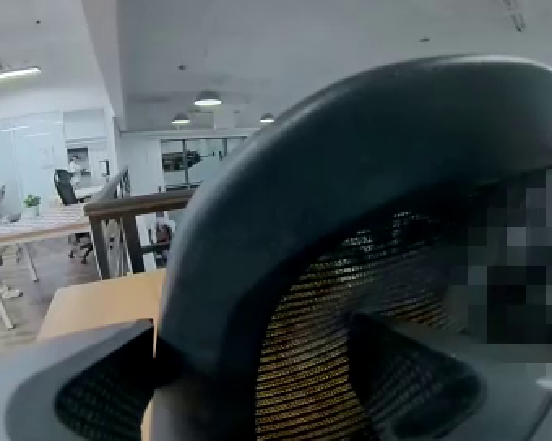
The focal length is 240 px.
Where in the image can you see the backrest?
(383, 141)

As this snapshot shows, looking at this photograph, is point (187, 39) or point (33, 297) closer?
point (33, 297)

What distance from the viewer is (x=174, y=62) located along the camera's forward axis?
4.486 meters

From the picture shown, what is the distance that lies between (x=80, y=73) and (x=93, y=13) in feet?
13.484

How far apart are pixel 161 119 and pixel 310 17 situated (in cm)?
559.5

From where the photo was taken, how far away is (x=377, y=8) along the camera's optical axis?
10.158 feet

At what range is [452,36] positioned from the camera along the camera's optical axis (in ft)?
12.013

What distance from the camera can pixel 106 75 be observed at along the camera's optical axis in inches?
82.01

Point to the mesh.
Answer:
(309, 362)

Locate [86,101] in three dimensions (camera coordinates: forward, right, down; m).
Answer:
(4.003, -3.995, -2.526)

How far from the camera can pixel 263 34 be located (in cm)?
389.6

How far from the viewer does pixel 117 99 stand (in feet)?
10.334

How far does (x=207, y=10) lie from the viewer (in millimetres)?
2881

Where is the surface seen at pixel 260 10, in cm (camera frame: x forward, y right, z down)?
(311.9, -17.9, -332.0)

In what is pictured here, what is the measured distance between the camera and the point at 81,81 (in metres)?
3.696

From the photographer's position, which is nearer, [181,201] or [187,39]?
[181,201]

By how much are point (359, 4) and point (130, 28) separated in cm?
370.3

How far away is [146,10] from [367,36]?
406.1 centimetres

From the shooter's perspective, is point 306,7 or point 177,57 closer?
point 306,7
